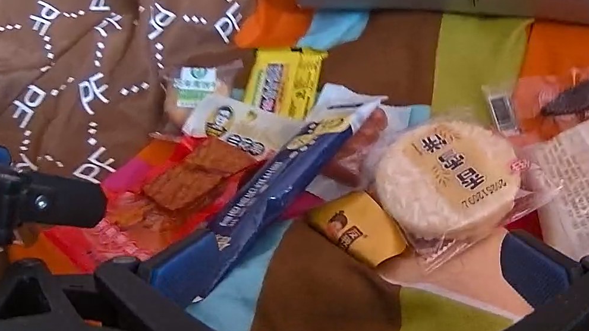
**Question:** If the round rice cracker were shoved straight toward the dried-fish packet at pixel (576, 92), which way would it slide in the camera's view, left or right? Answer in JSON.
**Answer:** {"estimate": "right"}

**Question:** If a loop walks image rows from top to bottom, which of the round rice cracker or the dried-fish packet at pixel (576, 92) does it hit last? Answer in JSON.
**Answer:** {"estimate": "the round rice cracker"}

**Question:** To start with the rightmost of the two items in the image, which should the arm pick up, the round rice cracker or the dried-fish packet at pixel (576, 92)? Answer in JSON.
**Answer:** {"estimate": "the dried-fish packet"}

